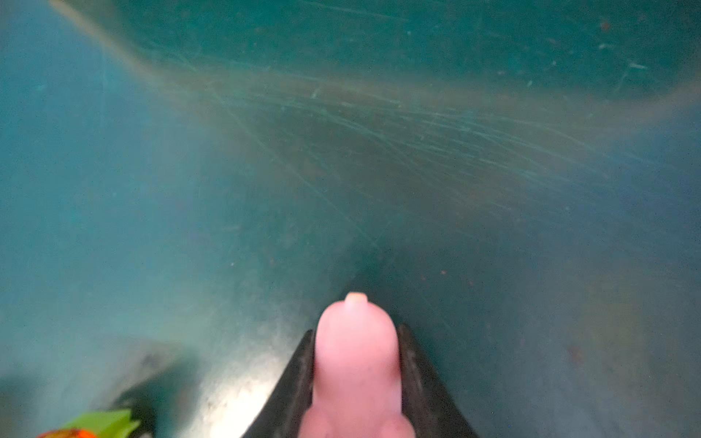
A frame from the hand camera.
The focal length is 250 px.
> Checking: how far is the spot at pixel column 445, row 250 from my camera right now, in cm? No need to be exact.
10 cm
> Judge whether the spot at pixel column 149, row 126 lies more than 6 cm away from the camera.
Yes
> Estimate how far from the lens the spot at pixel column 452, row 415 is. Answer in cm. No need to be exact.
6 cm
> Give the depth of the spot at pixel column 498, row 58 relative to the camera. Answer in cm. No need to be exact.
12 cm
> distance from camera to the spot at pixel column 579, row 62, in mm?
112 mm
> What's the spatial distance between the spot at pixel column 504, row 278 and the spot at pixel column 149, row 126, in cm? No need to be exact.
18 cm
